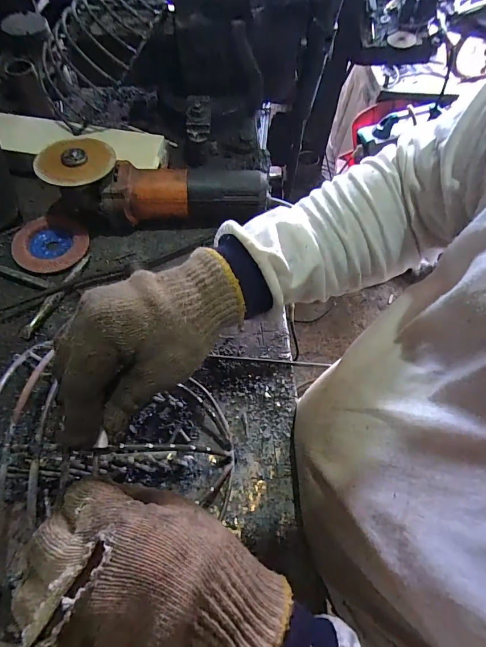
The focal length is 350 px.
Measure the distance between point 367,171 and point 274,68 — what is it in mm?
357

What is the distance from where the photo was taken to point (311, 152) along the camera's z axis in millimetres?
1346

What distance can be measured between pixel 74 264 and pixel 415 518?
448mm

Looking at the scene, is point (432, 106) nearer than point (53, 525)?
No

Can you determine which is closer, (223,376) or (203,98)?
(223,376)

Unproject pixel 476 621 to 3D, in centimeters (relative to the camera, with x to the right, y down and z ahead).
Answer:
(9.9, 12.6, 14.9)

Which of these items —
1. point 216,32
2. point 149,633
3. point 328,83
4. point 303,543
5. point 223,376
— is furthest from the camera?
point 328,83

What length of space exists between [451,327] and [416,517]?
11.1 cm

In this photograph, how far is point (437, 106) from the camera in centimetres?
122.1

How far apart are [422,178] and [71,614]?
1.100ft

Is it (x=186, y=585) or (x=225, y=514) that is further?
(x=225, y=514)

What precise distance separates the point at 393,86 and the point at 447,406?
1.563m

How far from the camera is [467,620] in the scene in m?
0.153

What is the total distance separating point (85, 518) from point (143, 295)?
12.9 centimetres

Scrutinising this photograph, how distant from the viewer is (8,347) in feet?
1.329

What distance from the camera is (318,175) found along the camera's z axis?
1403 millimetres

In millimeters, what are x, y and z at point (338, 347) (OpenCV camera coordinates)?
(371, 94, 1376)

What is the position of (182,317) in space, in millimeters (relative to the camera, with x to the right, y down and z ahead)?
(-39, -4, 231)

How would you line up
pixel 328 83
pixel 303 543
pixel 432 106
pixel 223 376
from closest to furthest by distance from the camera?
pixel 303 543 → pixel 223 376 → pixel 328 83 → pixel 432 106

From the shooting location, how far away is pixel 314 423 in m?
0.304

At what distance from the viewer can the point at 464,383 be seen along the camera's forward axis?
0.199m

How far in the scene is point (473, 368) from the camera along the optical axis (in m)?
0.192

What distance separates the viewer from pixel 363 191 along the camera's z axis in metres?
0.283
